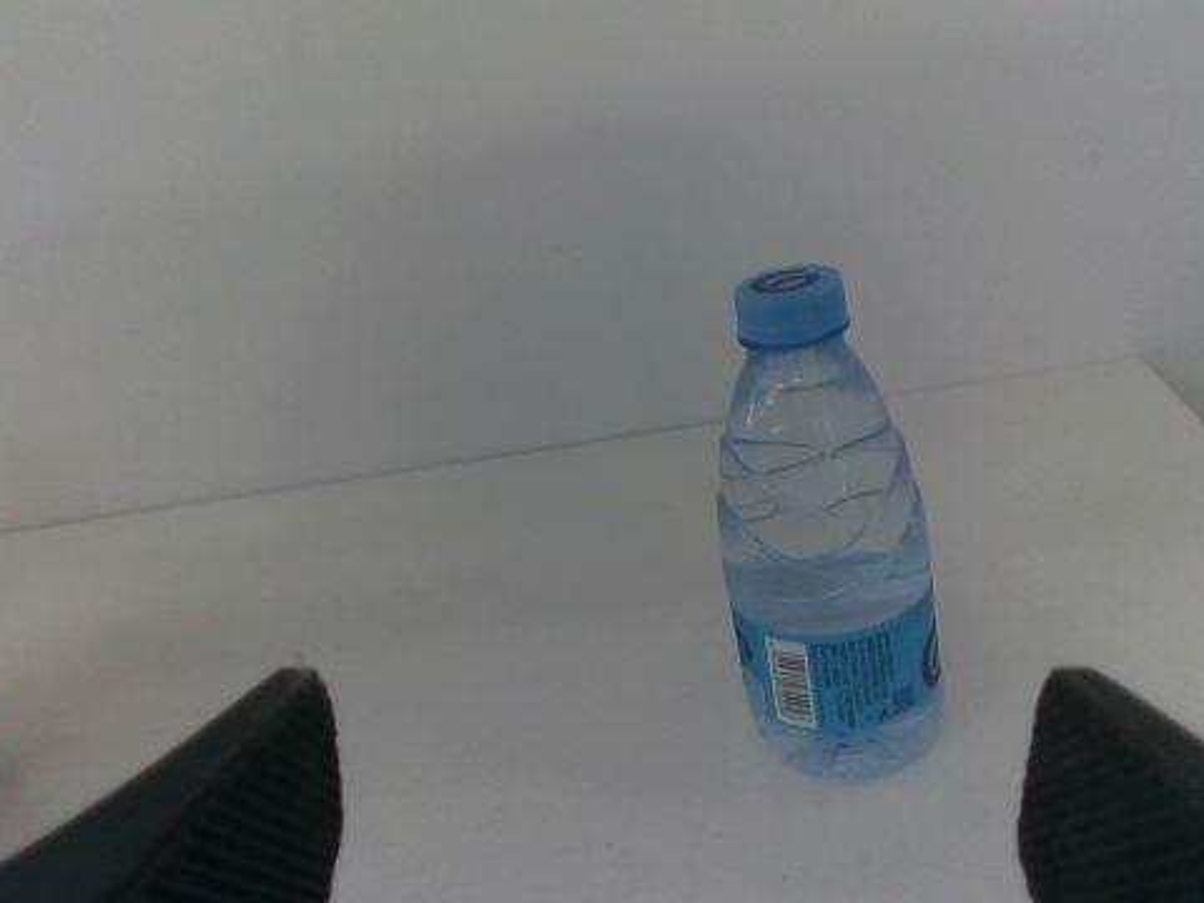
Query: To pick up the bottle at [818, 500], how wide is it across (cm)? Tell me briefly.
Result: Best guess: 6.0 cm.
Query: Tell me the distance from the viewpoint to the bottle at [818, 500]. Report lengths in cm. Tell me briefly.
Result: About 32.9 cm from the camera.
Query: Actual length of the bottle at [818, 500], please. Report lengths in cm. Tell me briefly.
Result: around 16.2 cm
